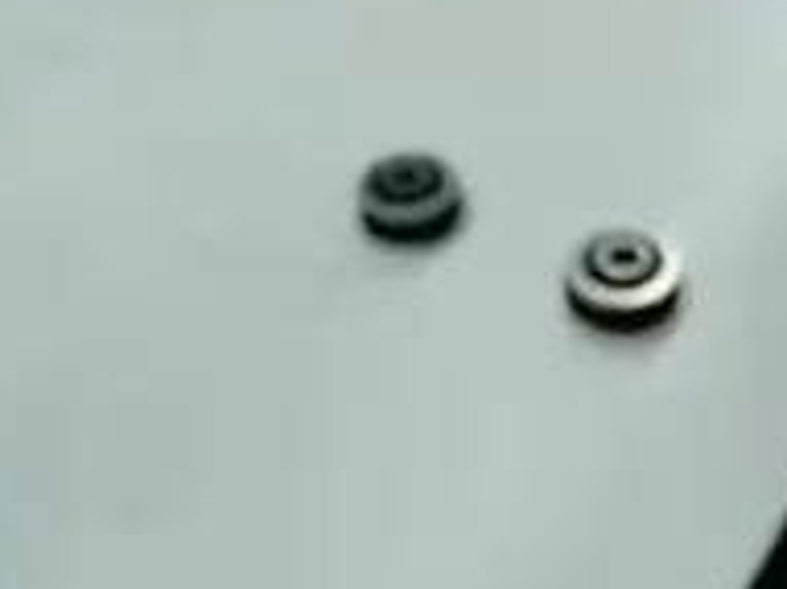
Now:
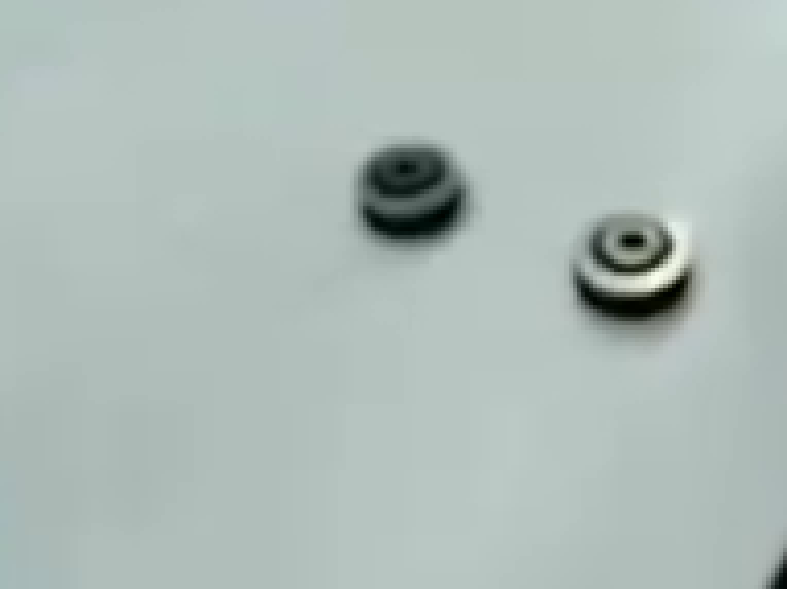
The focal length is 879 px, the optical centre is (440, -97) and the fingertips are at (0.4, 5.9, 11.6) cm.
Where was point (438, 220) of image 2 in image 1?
[437, 228]
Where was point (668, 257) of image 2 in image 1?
[657, 273]
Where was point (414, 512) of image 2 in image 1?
[400, 511]
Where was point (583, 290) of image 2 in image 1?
[574, 303]
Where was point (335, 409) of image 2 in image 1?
[329, 409]
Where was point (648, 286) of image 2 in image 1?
[638, 301]
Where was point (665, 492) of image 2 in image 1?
[647, 501]
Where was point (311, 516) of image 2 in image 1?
[300, 512]
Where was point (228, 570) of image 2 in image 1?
[217, 563]
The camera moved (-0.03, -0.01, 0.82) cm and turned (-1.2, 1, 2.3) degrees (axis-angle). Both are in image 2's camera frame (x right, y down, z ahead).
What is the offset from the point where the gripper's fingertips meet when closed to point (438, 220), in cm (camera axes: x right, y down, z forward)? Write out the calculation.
Same point in image 1: (437, 228)
Lens distortion: too large to triangulate
Estimated depth ≈ 32.7 cm
Right of the camera ≈ -0.1 cm
Down from the camera ≈ 12.4 cm
From the fingertips = (right, down, depth) - fingertips = (-0.1, 12.4, 32.7) - (0.4, 5.9, 11.6) = (-0.5, 6.5, 21.1) cm
Would closing now pinch that exact spot? no
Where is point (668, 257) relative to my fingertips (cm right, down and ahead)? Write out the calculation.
Same point in image 1: (657, 273)
Lens distortion: too large to triangulate
Estimated depth ≈ 27.9 cm
Right of the camera ≈ 7.9 cm
Down from the camera ≈ 12.2 cm
From the fingertips = (right, down, depth) - fingertips = (7.9, 12.2, 27.9) - (0.4, 5.9, 11.6) = (7.5, 6.3, 16.3) cm
Would closing now pinch that exact spot? no
